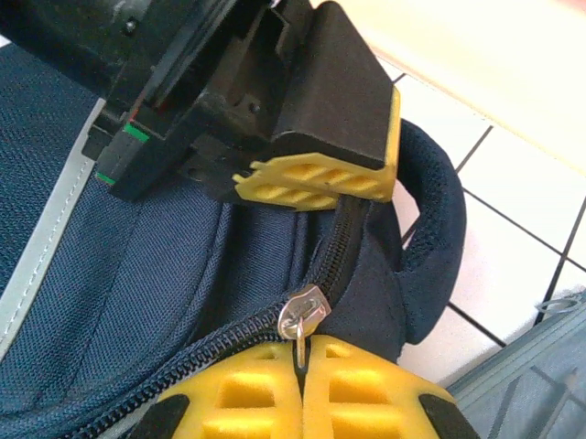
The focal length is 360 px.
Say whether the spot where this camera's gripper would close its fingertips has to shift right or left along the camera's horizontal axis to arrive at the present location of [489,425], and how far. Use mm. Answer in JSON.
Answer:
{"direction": "right", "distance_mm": 104}

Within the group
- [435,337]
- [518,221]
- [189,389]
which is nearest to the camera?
[189,389]

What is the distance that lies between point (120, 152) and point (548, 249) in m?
0.299

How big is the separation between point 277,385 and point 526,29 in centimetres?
37.6

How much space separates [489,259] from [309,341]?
0.220 meters

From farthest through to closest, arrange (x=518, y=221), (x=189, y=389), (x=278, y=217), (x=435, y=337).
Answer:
(x=518, y=221)
(x=435, y=337)
(x=278, y=217)
(x=189, y=389)

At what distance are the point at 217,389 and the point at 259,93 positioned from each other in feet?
0.216

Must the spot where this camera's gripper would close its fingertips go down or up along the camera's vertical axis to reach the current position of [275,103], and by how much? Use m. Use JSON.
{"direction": "up", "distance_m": 0.064}

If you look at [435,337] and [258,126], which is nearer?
[258,126]

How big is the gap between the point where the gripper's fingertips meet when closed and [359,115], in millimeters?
68

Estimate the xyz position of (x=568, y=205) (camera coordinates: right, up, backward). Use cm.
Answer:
(23.2, 1.5, -30.1)

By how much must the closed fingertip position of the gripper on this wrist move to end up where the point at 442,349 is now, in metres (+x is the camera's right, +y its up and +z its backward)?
(0.088, -0.041, -0.122)

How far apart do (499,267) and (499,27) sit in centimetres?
22.2

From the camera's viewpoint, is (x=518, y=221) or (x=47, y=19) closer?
(x=47, y=19)

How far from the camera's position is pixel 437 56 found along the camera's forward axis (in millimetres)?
366

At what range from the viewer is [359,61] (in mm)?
112

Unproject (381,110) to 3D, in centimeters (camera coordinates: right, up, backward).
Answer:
(2.8, 3.5, -11.3)

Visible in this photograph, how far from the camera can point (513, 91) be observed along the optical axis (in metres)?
0.340

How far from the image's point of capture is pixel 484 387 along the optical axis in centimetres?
20.2

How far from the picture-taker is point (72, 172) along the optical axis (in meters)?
0.135

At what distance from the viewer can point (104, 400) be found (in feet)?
0.327

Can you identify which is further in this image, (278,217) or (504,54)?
(504,54)

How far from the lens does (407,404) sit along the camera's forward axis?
5.9cm

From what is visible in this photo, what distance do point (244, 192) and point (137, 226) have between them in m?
0.047

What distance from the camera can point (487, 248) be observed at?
0.861 feet

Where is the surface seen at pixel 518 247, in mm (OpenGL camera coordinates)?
(169, -18, -268)

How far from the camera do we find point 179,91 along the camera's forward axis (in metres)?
0.084
